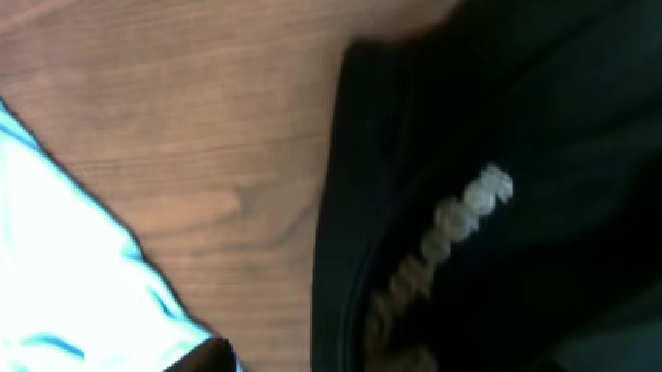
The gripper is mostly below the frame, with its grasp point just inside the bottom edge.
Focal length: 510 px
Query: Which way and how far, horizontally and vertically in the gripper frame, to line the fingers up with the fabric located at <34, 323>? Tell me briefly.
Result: It's 0.175 metres to the left and 0.103 metres down.
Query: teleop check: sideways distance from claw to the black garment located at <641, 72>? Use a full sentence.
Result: The lateral move that lines the hand up with the black garment located at <641, 72> is 0.082 metres to the right.
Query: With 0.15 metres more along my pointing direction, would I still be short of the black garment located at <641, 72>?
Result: no
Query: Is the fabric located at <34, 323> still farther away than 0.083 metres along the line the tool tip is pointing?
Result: yes
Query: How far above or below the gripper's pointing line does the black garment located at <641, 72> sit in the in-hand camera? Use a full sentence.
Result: The TCP, moving up or down in the tool frame to center on the black garment located at <641, 72>, needs to go 0.036 metres up.
